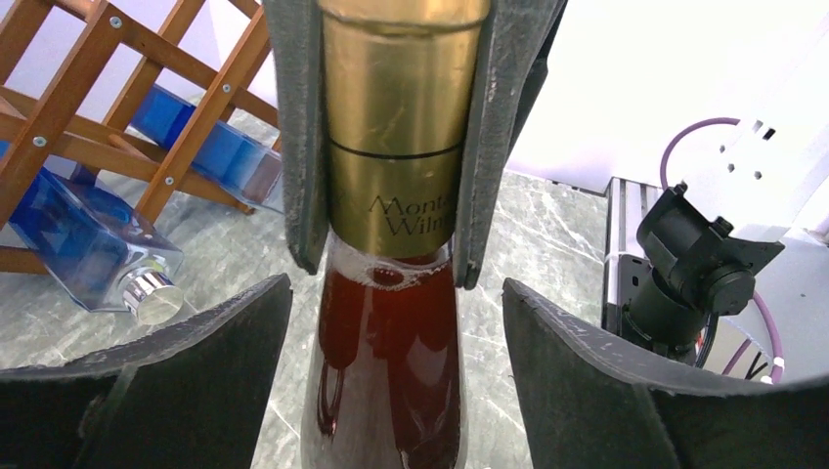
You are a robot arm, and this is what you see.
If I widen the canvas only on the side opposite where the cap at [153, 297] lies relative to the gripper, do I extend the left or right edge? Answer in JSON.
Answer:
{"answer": "right"}
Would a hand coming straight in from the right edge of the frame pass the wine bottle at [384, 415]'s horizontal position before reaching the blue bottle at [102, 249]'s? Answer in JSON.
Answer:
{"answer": "yes"}
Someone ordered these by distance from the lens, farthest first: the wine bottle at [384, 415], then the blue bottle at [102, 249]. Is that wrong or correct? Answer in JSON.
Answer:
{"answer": "wrong"}
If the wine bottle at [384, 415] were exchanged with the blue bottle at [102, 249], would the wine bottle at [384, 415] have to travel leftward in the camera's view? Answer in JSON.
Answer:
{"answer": "yes"}
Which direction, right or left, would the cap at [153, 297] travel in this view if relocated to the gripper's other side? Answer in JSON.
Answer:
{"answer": "right"}
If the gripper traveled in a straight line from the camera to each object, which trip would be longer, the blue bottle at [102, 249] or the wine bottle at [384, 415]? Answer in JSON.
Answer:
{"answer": "the blue bottle"}
